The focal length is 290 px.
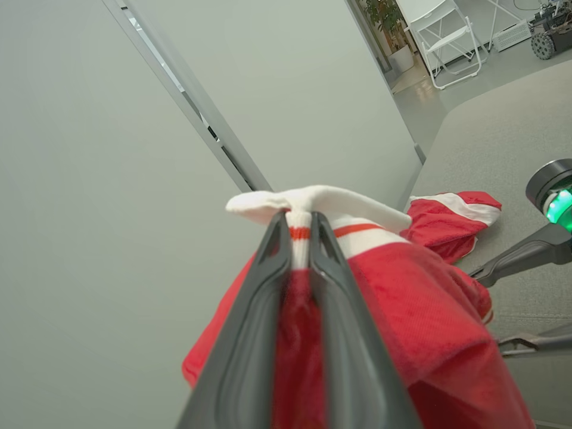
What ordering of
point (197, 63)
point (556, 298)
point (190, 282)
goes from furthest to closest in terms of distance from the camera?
point (197, 63) → point (190, 282) → point (556, 298)

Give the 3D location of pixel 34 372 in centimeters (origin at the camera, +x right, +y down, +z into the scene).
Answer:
(-36.8, 23.3, 41.3)

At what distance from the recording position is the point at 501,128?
75.9 cm

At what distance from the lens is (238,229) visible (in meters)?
0.689

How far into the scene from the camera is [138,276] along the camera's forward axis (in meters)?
0.533

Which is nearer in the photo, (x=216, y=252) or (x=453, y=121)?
(x=216, y=252)

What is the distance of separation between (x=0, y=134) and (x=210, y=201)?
367 mm

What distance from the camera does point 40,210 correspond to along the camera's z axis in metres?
0.449

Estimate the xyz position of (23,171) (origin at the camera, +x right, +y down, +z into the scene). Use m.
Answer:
(-0.409, -0.067, 0.438)

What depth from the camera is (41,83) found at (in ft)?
1.524

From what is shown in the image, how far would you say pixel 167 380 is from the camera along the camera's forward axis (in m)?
0.531

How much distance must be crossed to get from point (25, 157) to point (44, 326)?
0.263m

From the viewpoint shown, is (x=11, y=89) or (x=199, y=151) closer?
(x=11, y=89)

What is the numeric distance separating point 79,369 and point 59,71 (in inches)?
19.76

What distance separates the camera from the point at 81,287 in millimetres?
472

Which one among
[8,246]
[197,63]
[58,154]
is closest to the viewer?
[8,246]

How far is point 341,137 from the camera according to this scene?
1023mm

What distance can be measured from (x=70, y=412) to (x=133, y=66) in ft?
2.047

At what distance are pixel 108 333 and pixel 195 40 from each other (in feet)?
2.174

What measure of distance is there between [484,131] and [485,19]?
8.863 ft

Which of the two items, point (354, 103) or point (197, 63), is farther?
point (354, 103)

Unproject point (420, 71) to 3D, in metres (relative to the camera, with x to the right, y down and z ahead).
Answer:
(1.879, -1.986, 3.886)

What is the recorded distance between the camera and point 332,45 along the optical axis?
3.575ft
